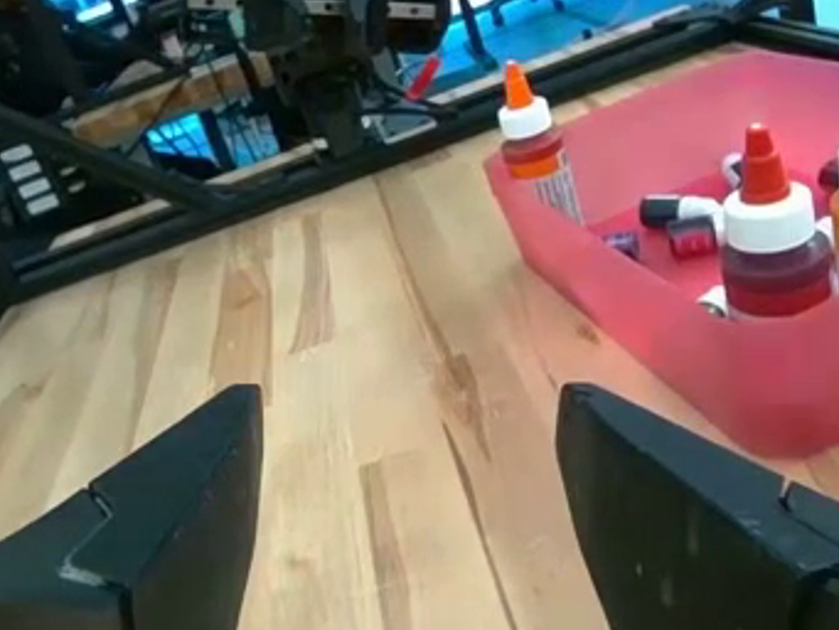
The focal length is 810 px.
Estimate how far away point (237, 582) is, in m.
0.09
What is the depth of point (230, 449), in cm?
8.5
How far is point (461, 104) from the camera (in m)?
0.77
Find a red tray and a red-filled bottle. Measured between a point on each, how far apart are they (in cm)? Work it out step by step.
Red tray: at (800, 380), depth: about 27.0 cm
Red-filled bottle: at (778, 254), depth: about 27.6 cm
Difference in the image plane: about 4.3 cm
Depth difference = 27.6 - 27.0 = 0.6 cm
Straight-line distance = sqrt(difference in the image plane^2 + depth difference^2) = sqrt(4.3^2 + 0.6^2) = 4.3 cm
